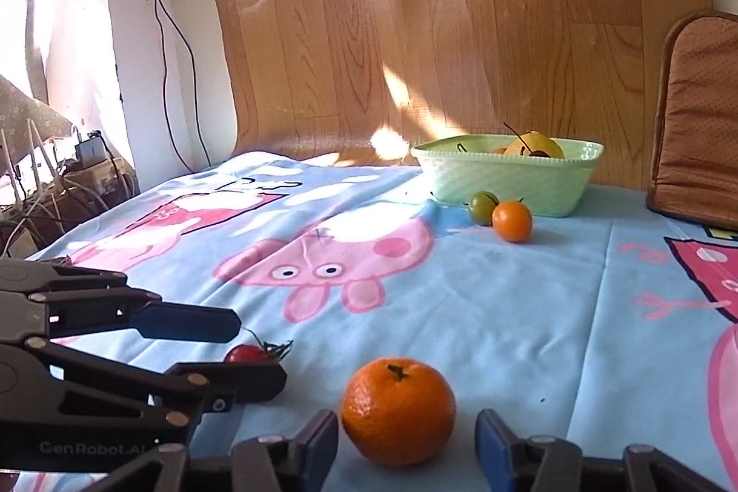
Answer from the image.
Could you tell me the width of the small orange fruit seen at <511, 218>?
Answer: 31 mm
